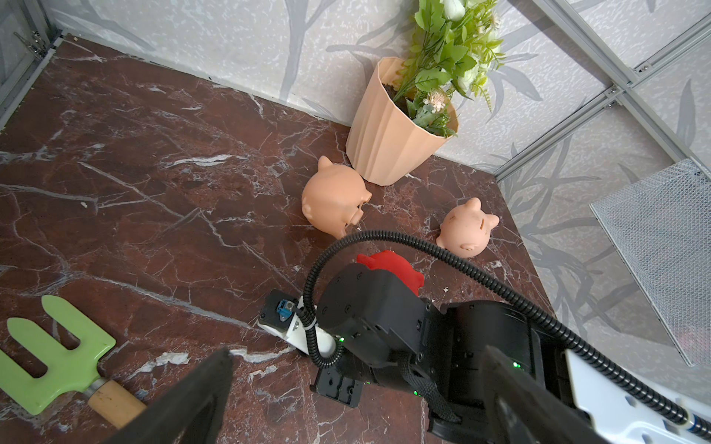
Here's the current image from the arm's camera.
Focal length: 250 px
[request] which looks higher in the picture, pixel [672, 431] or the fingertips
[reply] the fingertips
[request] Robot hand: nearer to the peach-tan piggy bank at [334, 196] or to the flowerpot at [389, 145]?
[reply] the peach-tan piggy bank
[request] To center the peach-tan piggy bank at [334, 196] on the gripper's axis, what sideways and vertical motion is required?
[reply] left by 3.0 cm, down by 5.6 cm
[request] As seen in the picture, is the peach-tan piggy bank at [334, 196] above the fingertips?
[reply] yes
